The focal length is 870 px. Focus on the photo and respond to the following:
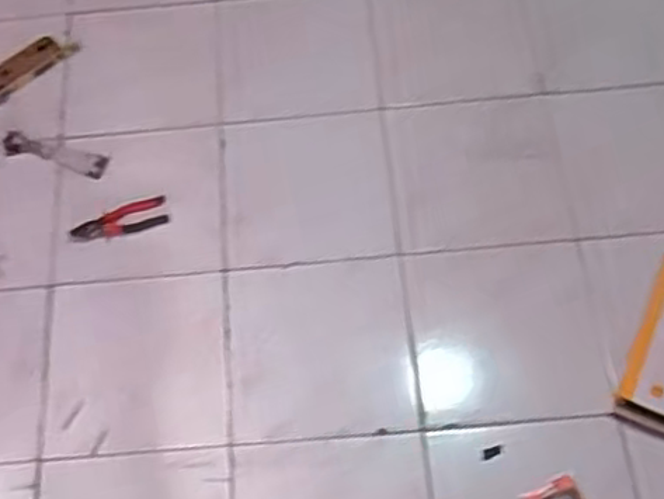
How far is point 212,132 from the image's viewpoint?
162.8cm

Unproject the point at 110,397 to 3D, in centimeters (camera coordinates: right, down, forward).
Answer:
(-36.6, 24.3, 142.1)

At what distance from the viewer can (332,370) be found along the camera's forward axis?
56.05 inches

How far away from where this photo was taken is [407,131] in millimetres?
1596

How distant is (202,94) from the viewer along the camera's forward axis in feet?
5.44

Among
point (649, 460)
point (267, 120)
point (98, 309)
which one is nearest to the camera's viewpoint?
point (649, 460)

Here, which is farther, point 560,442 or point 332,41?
point 332,41

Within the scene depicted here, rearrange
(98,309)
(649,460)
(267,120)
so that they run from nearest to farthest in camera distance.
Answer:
(649,460)
(98,309)
(267,120)

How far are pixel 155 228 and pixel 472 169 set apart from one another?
57.1cm

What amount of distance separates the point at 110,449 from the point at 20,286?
13.44 inches

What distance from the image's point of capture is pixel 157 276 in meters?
1.50

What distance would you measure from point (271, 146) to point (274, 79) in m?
0.15

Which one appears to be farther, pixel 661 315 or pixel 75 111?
pixel 75 111

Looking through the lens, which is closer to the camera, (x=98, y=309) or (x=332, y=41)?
(x=98, y=309)

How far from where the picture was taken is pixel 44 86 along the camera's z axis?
66.24 inches

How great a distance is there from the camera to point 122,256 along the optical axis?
4.969 feet

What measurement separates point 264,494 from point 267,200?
51.8 cm

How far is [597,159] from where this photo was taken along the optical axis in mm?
1538

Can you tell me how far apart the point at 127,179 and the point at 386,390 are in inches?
24.01

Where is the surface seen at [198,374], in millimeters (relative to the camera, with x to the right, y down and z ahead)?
(-220, 206, 1428)

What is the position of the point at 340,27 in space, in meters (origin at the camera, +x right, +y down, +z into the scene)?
(0.016, -0.437, 1.714)

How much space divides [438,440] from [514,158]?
0.52 metres

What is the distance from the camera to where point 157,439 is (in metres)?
1.38
